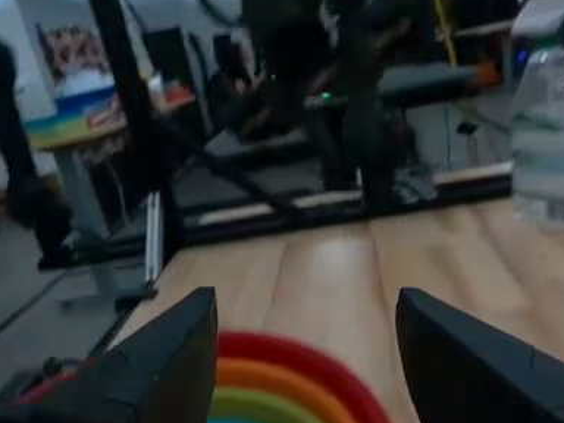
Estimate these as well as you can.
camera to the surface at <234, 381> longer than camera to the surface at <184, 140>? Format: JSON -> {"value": false}
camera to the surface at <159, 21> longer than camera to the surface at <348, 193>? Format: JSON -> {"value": true}
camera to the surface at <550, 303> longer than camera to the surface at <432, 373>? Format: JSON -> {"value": true}
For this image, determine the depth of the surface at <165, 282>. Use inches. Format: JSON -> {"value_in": 27.8}
